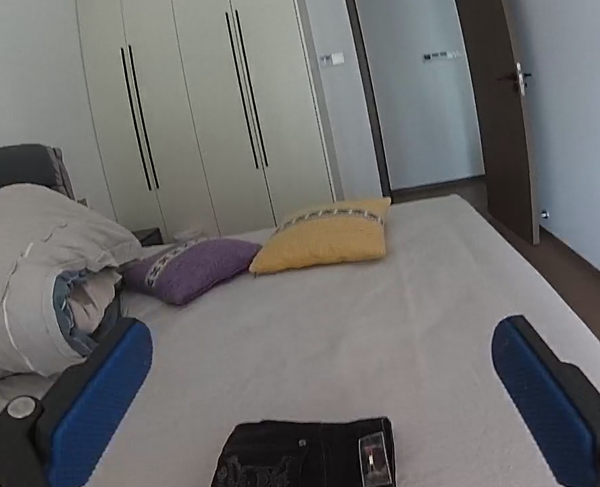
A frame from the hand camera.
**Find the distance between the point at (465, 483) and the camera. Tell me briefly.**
Maybe 1.5 feet.

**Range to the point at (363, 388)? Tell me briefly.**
It's 2.4 feet away.

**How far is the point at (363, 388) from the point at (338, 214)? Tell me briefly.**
Approximately 2.6 feet.

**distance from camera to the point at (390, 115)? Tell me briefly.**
Estimated at 12.3 feet.

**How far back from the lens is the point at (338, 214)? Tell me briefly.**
Depth: 4.8 feet.

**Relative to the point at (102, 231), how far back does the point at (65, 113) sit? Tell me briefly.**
My estimate is 3.5 feet.

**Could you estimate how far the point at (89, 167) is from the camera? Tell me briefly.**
Somewhere near 8.7 feet.

